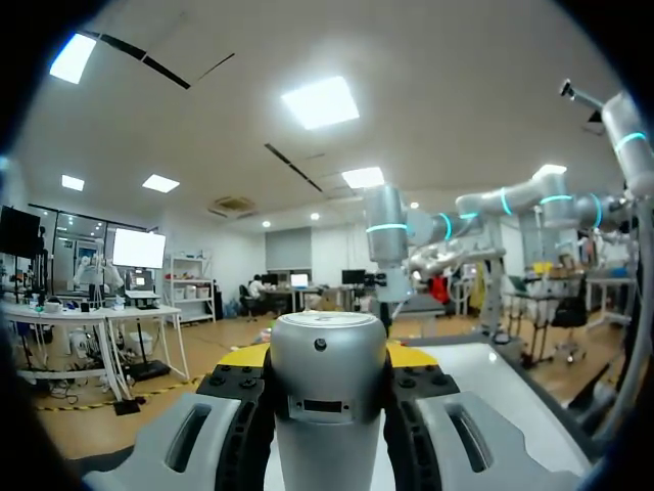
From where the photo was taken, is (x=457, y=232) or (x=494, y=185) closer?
(x=457, y=232)

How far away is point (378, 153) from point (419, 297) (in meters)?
1.944

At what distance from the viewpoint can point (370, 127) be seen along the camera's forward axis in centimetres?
213.7

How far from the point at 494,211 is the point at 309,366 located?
2.804 feet

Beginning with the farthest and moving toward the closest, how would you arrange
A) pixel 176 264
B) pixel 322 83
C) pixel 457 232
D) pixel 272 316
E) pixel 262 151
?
pixel 272 316 → pixel 176 264 → pixel 262 151 → pixel 322 83 → pixel 457 232

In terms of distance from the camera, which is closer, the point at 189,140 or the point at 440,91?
the point at 440,91

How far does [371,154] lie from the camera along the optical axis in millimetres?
2731

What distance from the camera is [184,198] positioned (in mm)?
3543

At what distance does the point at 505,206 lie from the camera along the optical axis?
22.43 inches

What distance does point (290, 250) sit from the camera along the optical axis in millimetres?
5829

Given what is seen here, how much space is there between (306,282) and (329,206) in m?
2.163

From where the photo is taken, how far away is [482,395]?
0.986ft

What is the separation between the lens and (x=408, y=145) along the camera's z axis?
245.2 centimetres

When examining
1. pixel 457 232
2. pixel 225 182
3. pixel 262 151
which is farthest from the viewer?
pixel 225 182

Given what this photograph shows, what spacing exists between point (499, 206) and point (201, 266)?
5567 millimetres

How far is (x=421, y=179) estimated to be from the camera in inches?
132.79

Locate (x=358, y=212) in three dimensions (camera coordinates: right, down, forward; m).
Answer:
(0.609, -0.947, 4.959)

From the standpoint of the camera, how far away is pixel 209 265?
4692mm

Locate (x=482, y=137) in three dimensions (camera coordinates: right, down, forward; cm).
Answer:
(192.6, -147.5, 197.5)

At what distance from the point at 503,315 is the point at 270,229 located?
5.923 metres

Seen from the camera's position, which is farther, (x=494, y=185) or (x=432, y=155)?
(x=494, y=185)

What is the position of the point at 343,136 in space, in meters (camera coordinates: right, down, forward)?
(0.142, -1.389, 2.321)

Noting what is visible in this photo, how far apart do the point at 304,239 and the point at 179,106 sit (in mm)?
4597
